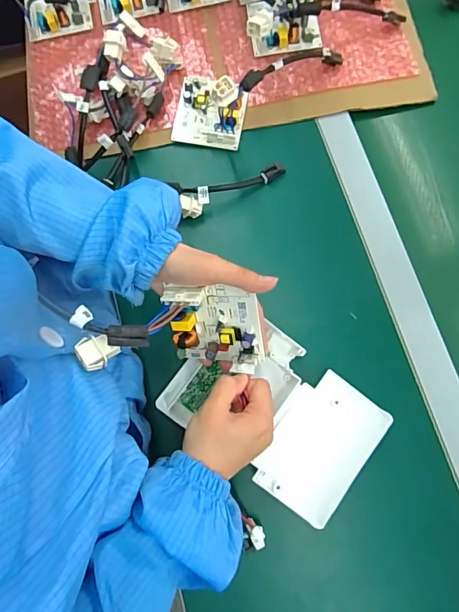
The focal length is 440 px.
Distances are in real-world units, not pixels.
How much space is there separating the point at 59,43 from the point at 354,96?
0.402 metres

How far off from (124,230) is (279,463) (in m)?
0.264

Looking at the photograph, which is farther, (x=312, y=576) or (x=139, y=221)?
(x=312, y=576)

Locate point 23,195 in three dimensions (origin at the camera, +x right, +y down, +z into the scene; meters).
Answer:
(-0.157, -0.084, 0.337)

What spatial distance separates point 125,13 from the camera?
0.573 metres

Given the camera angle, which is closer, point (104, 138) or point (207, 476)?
point (207, 476)

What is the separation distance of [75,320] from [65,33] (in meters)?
0.477

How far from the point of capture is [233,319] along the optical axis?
1.297 feet

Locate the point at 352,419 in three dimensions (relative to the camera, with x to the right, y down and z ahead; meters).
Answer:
(0.121, 0.112, 0.437)

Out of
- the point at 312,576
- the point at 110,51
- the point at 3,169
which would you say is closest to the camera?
the point at 3,169

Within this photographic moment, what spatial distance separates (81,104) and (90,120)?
0.083 ft

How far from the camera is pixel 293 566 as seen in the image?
43.7 centimetres

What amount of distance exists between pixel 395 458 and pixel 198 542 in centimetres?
26.1

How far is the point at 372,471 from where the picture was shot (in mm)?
475

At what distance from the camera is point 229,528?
36.2cm

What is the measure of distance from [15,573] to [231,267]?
24.2cm

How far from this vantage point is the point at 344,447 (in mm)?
433

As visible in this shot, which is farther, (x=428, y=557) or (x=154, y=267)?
(x=428, y=557)

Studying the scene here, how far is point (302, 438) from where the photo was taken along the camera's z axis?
0.439m

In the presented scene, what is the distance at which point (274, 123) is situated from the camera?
0.558 meters

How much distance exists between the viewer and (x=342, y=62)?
555mm

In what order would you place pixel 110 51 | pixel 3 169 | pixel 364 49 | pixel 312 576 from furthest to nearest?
pixel 364 49 > pixel 110 51 > pixel 312 576 > pixel 3 169

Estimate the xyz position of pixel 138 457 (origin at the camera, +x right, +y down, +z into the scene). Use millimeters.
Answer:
(-66, 110, 320)
